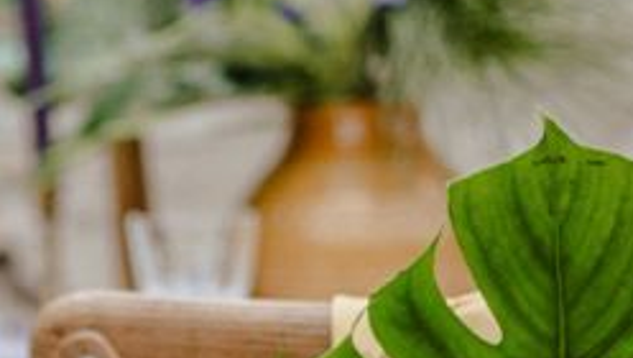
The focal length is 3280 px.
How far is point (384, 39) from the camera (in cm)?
224.4
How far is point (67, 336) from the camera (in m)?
1.707
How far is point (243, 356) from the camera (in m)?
1.706
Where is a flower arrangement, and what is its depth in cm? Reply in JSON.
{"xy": [320, 6], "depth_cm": 222.9}
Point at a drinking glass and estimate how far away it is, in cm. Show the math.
Position in the image: (192, 251)
Endpoints: (126, 246), (253, 256)
Apparent size = sqrt((253 - 126)^2 + (256 - 246)^2) = 127 px
Real size ≈ 8.9 cm
Depth = focal length * real size / apparent size = 3280 * 8.9 / 127 = 229.9 cm
